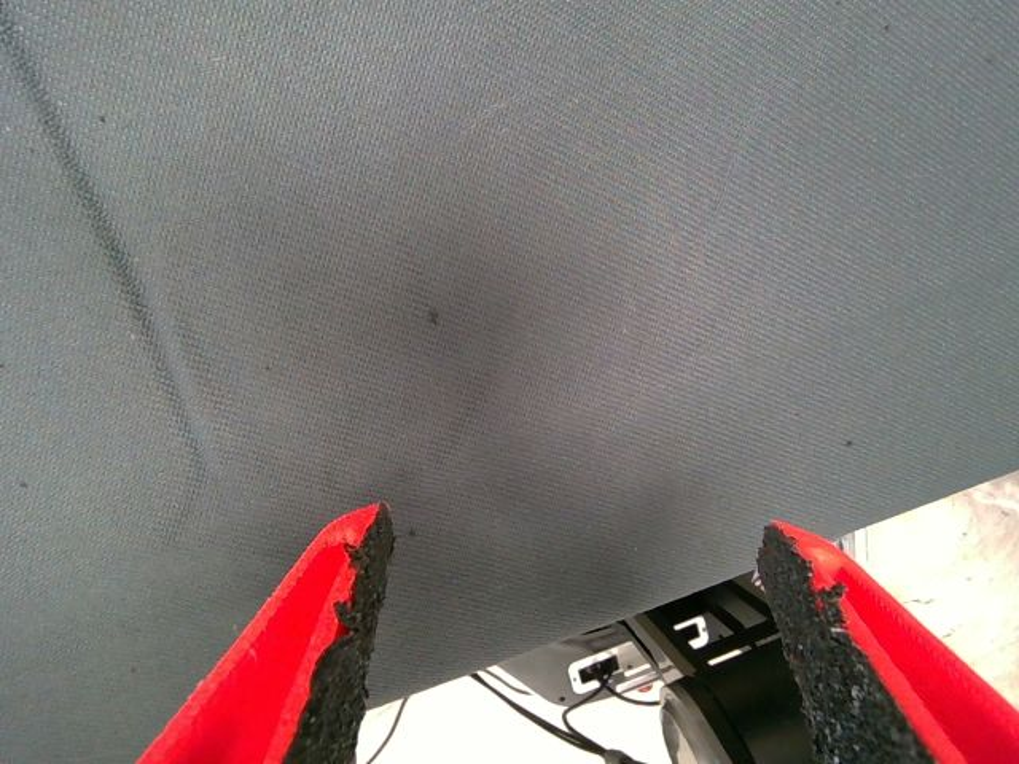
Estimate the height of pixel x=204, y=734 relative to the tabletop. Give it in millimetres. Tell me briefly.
It's 64 mm up.
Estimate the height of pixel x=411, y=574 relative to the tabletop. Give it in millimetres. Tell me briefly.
Its height is 0 mm.
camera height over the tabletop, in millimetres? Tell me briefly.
It's 116 mm up.
